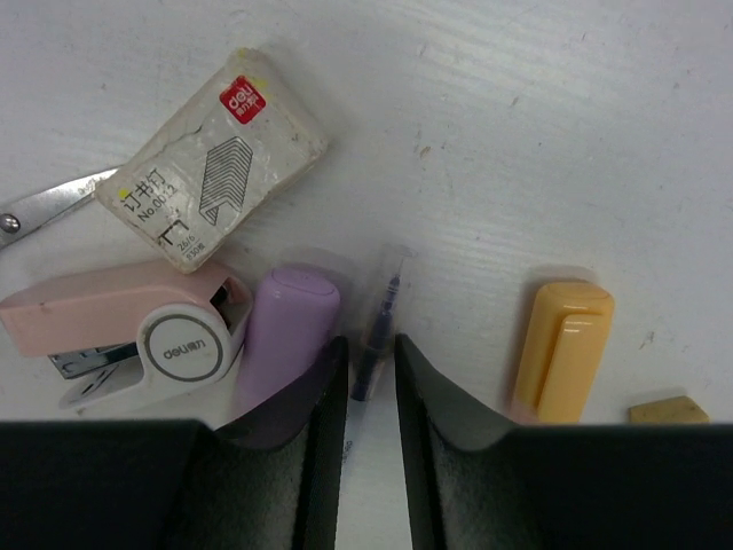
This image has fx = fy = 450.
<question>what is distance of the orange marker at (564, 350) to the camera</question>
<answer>Close to 13.5 cm.</answer>
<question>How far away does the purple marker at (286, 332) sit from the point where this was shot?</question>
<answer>12.8 cm from the camera.</answer>
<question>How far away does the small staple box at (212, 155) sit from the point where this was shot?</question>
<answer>Looks like 11.0 cm.</answer>
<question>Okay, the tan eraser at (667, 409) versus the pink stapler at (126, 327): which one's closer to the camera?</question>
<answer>The pink stapler is closest.</answer>
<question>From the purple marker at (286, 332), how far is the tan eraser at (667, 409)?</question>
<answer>The distance is about 13.6 cm.</answer>
